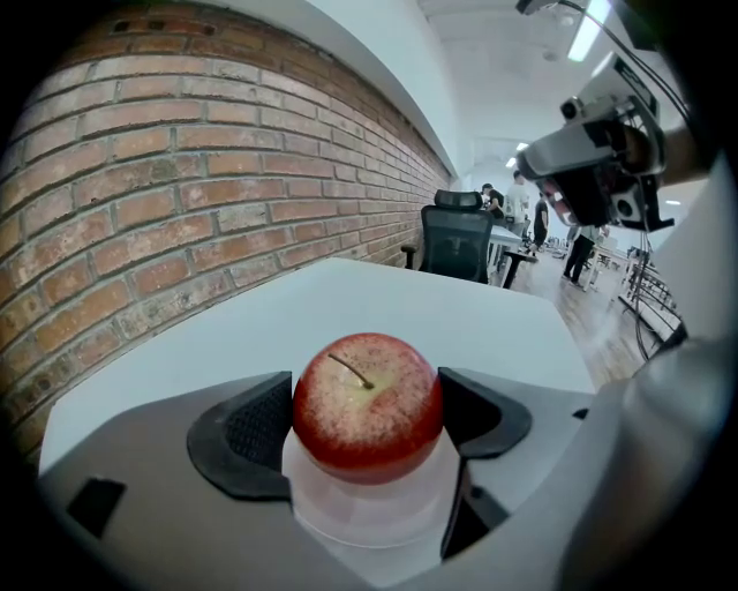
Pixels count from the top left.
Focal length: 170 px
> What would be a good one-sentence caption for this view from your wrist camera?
A gripper closes around a red apple over a white table beside a brick wall.
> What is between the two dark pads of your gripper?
A red apple
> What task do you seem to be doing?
Grasping an apple
> Determine whether point (221, 376) or the red apple at (367, 404) is closer to the camera.
The red apple at (367, 404).
